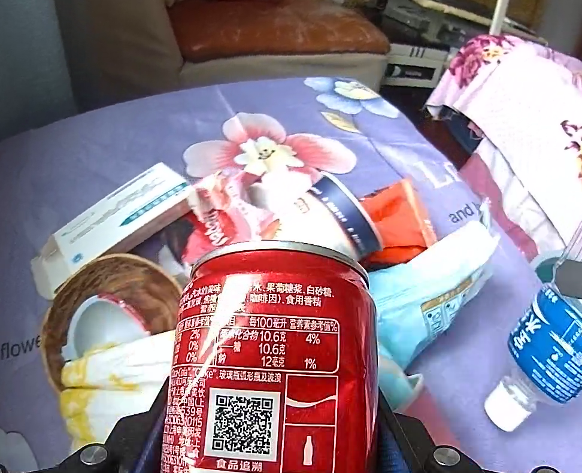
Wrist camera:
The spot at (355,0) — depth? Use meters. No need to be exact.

1.37 m

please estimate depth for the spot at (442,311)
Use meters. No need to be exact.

0.21 m

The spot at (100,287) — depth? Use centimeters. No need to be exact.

22 cm

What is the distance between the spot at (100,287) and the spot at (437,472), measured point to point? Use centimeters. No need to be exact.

22 cm

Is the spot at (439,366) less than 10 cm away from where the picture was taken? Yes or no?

no

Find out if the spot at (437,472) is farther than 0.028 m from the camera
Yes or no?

yes

